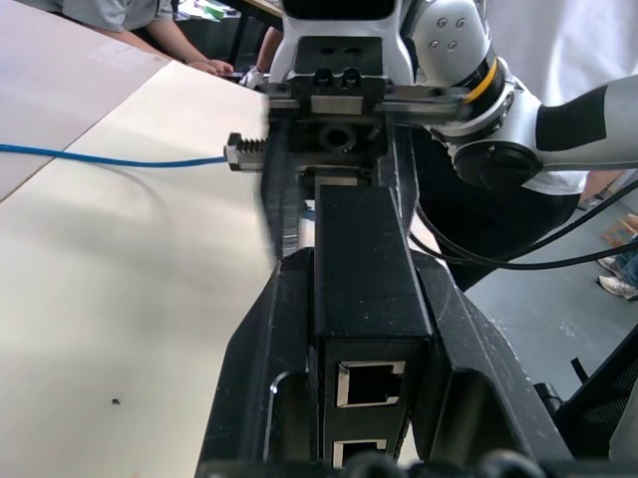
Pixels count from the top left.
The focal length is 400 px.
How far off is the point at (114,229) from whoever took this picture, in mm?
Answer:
about 292 mm
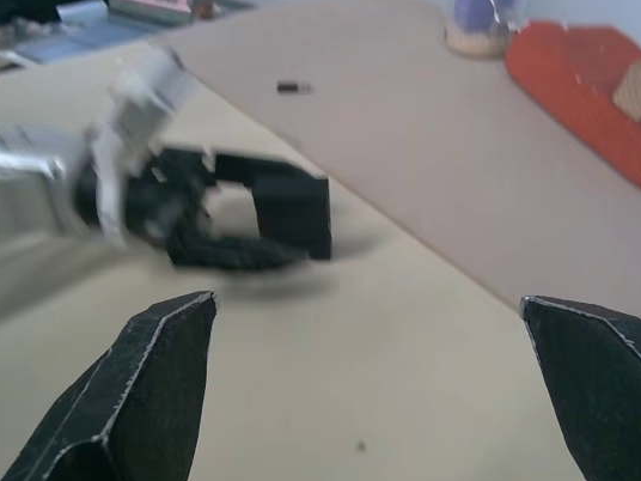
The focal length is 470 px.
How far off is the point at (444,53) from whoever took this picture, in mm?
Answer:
about 564 mm
